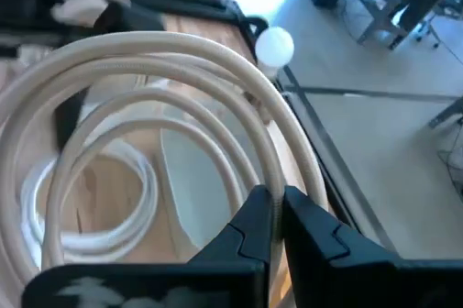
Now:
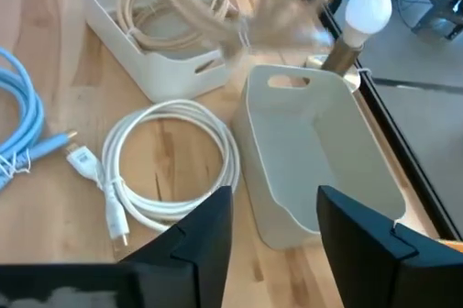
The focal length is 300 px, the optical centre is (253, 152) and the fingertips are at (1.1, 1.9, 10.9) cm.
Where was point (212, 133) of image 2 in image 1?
[132, 165]
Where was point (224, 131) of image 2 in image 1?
[143, 163]
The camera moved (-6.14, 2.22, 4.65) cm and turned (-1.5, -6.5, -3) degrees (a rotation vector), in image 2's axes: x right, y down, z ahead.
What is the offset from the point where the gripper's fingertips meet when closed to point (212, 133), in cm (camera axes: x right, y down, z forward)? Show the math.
Match in image 1: (132, 165)
Lens distortion: small
With the camera's turn undone = (132, 165) rotated by (1.5, 6.5, 3) degrees = (170, 152)
Shift in x = 170 - 212 = -42 px
Pixels from centre = 170 - 253 = -83 px
Depth = (focal length * move right - pixels from centre * move ahead) / shift = (300 * (-6.14) - (-83) * 4.65) / (-42) = (-1842 - (-385.95)) / (-42) = -1456.05 / (-42) = 34.7 cm
Right of the camera = (x - centre x) * depth / focal length = (212 - 253) * 34.7 / 300 = -4.7 cm
Down from the camera = (y - centre y) * depth / focal length = (133 - 152) * 34.7 / 300 = -2.2 cm
From the fingertips = (right, down, depth) - fingertips = (-4.7, -2.2, 34.7) - (1.1, 1.9, 10.9) = (-5.8, -4.1, 23.8) cm
Is that point where the fingertips would close? no
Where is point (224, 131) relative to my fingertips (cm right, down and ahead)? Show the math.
Match in image 1: (143, 163)
Lens distortion: small
With the camera's turn undone = (143, 163) rotated by (1.5, 6.5, 3) degrees = (180, 150)
Shift in x = 180 - 224 = -44 px
Pixels from centre = 180 - 253 = -73 px
Depth = (focal length * move right - pixels from centre * move ahead) / shift = (300 * (-6.14) - (-73) * 4.65) / (-44) = (-1842 - (-339.45)) / (-44) = -1502.55 / (-44) = 34.1 cm
Right of the camera = (x - centre x) * depth / focal length = (224 - 253) * 34.1 / 300 = -3.3 cm
Down from the camera = (y - centre y) * depth / focal length = (131 - 152) * 34.1 / 300 = -2.4 cm
From the fingertips = (right, down, depth) - fingertips = (-3.3, -2.4, 34.1) - (1.1, 1.9, 10.9) = (-4.4, -4.3, 23.2) cm
Is that point where the fingertips would close? no
